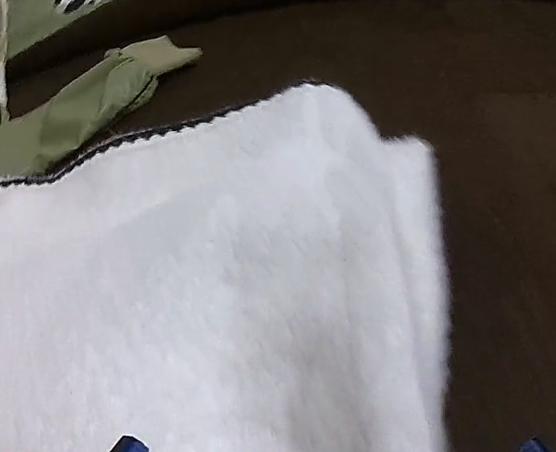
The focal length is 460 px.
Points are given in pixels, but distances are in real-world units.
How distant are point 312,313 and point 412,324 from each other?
1.50 inches

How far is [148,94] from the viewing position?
0.416 metres

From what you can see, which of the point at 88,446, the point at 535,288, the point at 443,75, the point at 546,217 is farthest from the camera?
the point at 443,75

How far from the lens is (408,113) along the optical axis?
0.303 metres

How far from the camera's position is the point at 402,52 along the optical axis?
384 mm

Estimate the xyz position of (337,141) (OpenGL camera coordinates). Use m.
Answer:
(0.032, 0.047, -0.250)

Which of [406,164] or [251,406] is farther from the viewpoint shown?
[406,164]

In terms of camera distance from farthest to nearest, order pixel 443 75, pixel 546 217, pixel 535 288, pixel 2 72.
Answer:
pixel 2 72
pixel 443 75
pixel 546 217
pixel 535 288

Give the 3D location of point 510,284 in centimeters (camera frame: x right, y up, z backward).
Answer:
(10.2, -2.3, -18.1)

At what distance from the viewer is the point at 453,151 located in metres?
0.261

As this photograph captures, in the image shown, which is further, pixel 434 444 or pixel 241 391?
pixel 241 391

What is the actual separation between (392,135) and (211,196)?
12.3cm

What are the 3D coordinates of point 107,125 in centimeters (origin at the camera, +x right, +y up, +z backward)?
(-15.5, 9.6, -39.3)

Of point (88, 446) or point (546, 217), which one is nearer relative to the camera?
point (88, 446)

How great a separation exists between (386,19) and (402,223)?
0.344 meters

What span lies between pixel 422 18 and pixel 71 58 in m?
0.505

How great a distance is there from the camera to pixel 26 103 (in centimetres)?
54.8

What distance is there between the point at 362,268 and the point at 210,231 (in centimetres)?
7.9

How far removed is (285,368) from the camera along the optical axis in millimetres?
156

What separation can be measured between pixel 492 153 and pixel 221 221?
6.43 inches

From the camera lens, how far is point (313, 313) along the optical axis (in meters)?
0.170

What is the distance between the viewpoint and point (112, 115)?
0.392 m

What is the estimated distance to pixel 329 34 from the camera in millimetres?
443
